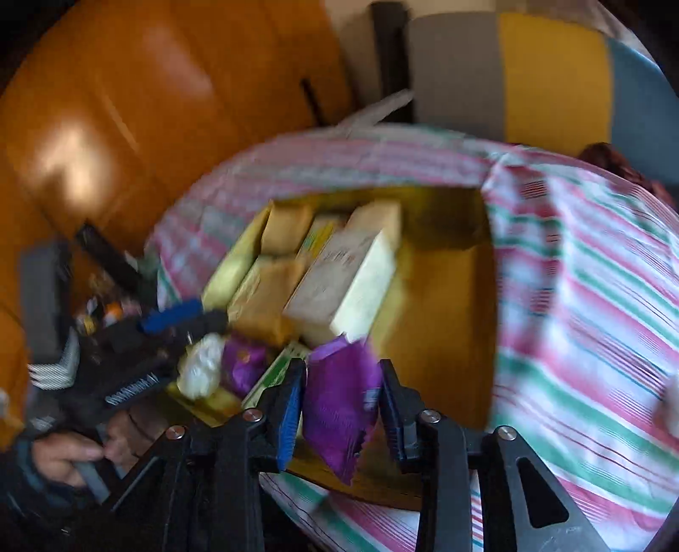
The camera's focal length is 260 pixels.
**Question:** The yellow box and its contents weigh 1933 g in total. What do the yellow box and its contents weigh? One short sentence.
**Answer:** The yellow box and its contents weigh 1933 g.

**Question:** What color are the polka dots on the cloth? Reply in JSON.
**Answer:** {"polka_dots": false, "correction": "The cloth has stripes, in pink, green and white, not polka dots."}

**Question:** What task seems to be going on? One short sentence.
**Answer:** Small packaged items are being moved into or out of a yellow box.

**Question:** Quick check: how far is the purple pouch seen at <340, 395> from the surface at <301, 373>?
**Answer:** 0.020 m

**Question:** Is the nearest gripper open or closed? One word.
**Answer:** Closed

